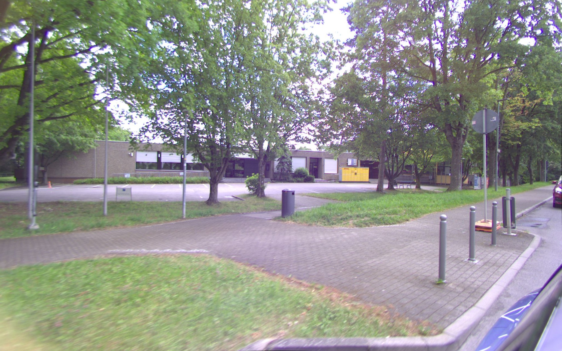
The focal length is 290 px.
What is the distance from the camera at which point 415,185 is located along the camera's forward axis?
3836 cm

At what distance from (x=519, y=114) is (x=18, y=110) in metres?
36.6

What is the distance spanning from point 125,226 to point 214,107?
4.82 metres

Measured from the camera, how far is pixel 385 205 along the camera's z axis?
397 inches

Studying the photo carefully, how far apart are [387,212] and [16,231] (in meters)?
10.8

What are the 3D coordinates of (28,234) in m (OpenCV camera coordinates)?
(-6.51, 1.57, 7.61)

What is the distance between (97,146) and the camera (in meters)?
31.3

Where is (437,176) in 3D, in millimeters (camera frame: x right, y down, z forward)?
(25651, 636, 46574)

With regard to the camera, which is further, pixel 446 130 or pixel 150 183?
pixel 150 183

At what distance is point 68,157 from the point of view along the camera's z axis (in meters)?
30.3

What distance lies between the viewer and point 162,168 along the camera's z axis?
3375 cm

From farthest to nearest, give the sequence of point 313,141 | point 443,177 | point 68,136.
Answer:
1. point 443,177
2. point 68,136
3. point 313,141

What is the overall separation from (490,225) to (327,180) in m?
32.1

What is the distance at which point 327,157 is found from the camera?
4164cm

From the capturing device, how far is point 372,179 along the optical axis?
41865 mm

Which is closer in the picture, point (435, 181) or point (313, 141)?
point (313, 141)

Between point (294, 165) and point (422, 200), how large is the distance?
28723mm

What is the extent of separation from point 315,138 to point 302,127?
2360 mm

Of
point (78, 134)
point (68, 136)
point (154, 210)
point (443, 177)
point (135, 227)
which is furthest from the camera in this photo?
point (443, 177)

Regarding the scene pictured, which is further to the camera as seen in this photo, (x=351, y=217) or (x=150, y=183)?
(x=150, y=183)

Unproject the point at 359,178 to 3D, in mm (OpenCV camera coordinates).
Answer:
(11357, 874, 40251)

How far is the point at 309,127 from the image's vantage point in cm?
2036

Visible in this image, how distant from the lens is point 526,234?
6649mm
